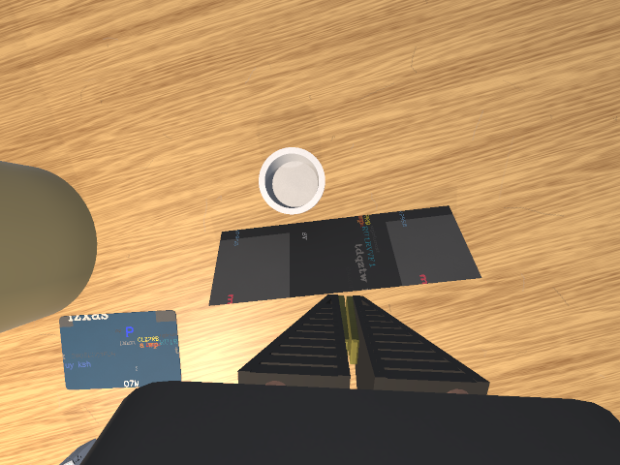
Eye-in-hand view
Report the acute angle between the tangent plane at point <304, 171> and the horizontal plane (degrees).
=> approx. 1°
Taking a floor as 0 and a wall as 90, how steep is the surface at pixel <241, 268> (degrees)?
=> approx. 45°
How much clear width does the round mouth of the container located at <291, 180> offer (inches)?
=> approx. 1.3 in
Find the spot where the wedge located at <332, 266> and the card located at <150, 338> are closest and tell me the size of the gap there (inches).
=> approx. 1.6 in
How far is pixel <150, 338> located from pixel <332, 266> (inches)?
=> approx. 5.6 in
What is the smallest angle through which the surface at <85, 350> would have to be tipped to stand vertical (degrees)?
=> approx. 90°
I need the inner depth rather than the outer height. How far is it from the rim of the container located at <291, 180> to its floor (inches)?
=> approx. 0.8 in
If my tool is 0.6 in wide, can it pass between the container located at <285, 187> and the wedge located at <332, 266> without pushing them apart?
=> no
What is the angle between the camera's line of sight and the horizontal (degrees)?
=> approx. 86°
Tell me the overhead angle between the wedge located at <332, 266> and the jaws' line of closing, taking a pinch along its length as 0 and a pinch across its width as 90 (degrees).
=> approx. 9°
